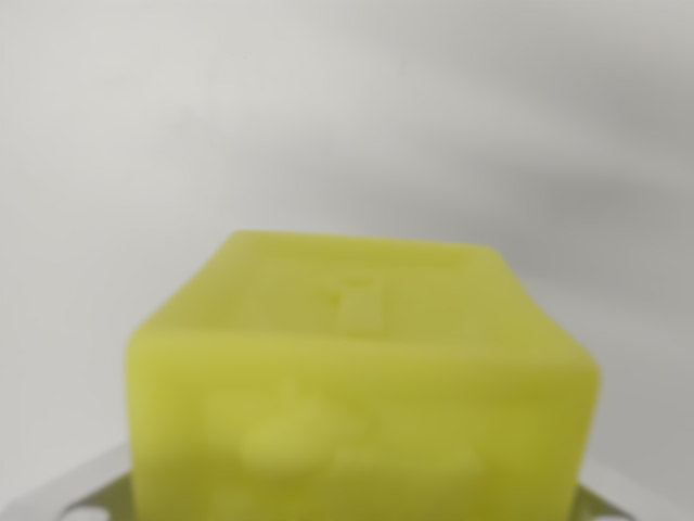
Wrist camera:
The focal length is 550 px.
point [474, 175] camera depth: 10.7 inches
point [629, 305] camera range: 11.5 inches
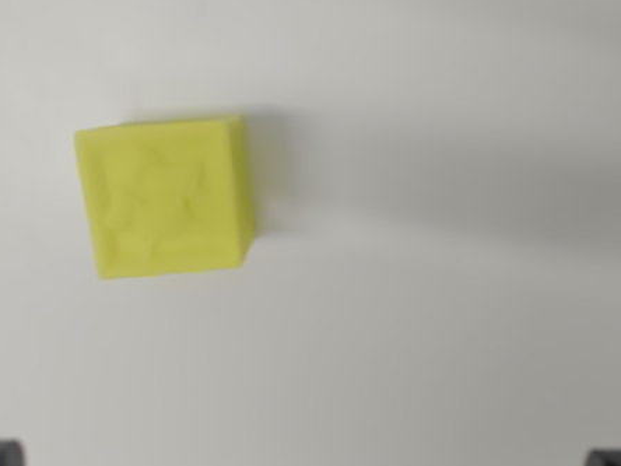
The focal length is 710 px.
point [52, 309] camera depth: 12.7 inches
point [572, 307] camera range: 12.5 inches
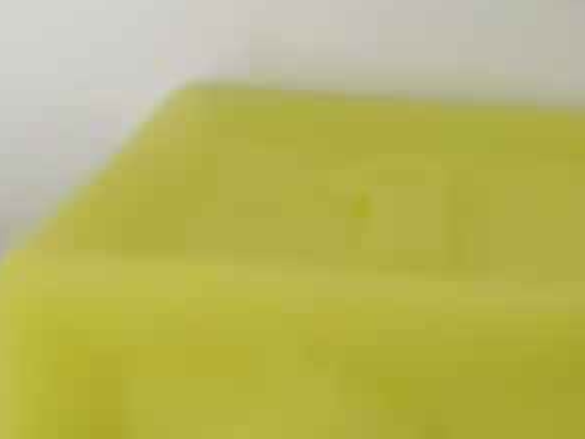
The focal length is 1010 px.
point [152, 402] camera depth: 2.8 inches
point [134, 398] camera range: 2.8 inches
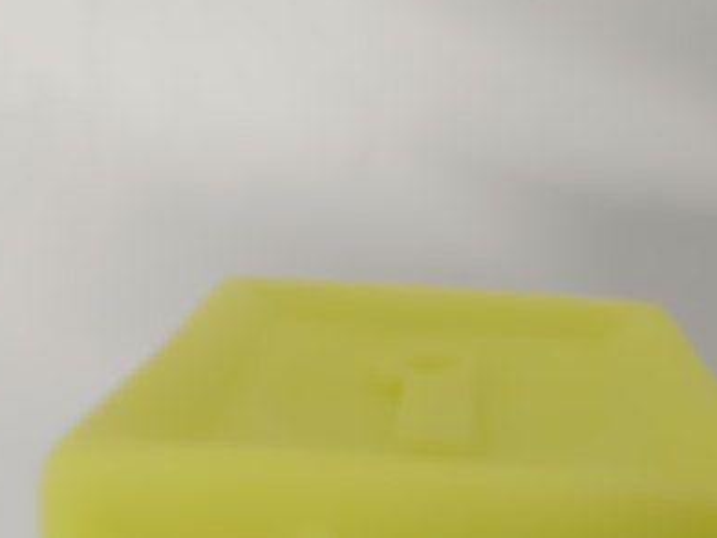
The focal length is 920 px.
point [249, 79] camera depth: 7.9 inches
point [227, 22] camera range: 7.8 inches
